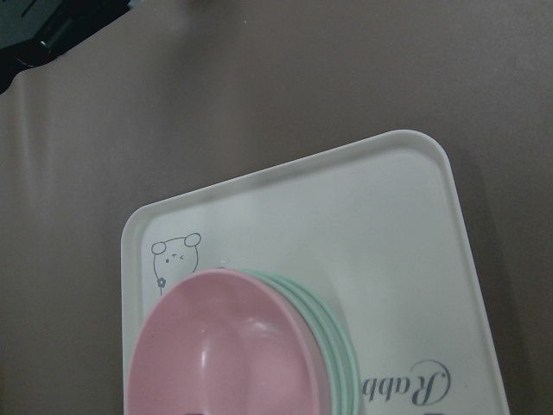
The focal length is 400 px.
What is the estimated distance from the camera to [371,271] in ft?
0.951

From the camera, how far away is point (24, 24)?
53.1 centimetres

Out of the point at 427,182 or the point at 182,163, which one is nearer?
the point at 427,182

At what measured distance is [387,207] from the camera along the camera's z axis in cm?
29.3

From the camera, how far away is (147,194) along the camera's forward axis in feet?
1.348

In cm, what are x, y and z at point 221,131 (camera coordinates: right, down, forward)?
(-5.3, -7.1, 38.1)

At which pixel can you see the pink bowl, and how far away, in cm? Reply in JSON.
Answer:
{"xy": [229, 355], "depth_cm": 31.0}

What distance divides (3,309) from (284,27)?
0.464 metres

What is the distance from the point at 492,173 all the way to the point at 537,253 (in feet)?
0.190

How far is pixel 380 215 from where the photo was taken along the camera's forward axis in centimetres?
29.4

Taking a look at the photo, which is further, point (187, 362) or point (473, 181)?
point (187, 362)

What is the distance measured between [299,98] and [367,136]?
0.074 meters

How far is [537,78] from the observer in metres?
0.265

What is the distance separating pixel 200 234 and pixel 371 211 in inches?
6.24

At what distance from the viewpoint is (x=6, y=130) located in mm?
560

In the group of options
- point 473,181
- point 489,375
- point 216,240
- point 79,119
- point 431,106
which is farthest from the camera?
point 79,119

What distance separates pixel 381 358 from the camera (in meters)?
0.276

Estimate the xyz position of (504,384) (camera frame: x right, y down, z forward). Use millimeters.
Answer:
(138, 108, 242)
